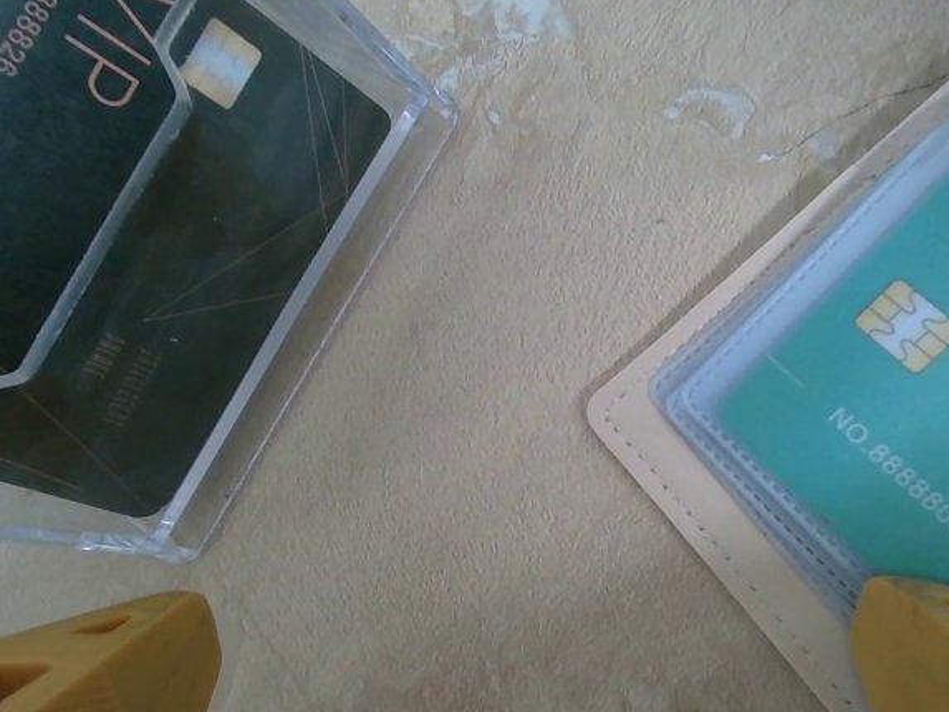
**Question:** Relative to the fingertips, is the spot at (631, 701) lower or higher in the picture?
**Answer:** lower

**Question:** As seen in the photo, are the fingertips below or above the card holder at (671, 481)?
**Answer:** below

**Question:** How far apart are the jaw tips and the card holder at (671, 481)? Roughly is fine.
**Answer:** approx. 3 centimetres

